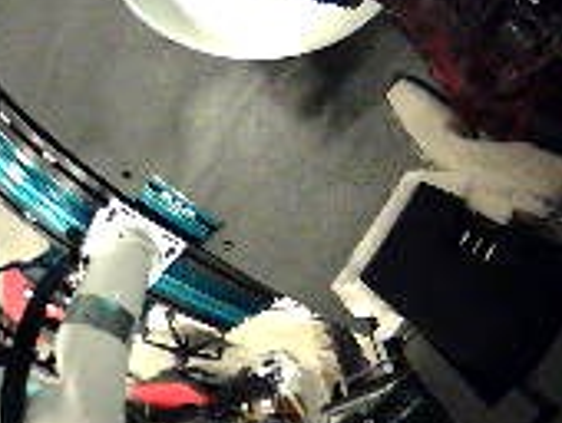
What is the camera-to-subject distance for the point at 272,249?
0.990 feet

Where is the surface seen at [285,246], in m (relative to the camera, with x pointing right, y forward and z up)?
(0.006, 0.301, -0.041)

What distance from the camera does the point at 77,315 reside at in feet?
0.82

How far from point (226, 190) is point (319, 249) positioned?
133mm

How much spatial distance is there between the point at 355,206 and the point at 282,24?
0.652ft

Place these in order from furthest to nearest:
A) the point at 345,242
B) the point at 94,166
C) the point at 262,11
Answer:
the point at 345,242 > the point at 94,166 > the point at 262,11

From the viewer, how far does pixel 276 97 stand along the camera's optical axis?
0.21 metres

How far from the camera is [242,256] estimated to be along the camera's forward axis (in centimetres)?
30.2

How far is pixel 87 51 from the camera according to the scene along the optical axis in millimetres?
173

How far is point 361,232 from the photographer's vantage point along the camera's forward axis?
30.3 cm

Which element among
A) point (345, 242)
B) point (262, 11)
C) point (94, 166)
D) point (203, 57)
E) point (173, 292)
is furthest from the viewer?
point (173, 292)

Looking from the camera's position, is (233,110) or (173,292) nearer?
(233,110)

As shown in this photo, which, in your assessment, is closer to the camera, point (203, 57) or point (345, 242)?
point (203, 57)

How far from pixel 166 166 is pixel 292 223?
0.476 ft

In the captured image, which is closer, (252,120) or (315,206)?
(252,120)

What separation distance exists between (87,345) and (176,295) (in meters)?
0.29

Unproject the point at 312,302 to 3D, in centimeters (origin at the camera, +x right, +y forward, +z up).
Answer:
(4.5, 36.1, -13.4)

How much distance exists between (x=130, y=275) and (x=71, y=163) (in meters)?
0.19

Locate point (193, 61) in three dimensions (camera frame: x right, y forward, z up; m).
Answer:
(-0.076, 0.192, 0.127)

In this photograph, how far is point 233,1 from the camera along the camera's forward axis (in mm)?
152

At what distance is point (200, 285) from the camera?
1.648ft

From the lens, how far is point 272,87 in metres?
0.21

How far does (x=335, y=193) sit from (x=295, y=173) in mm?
50
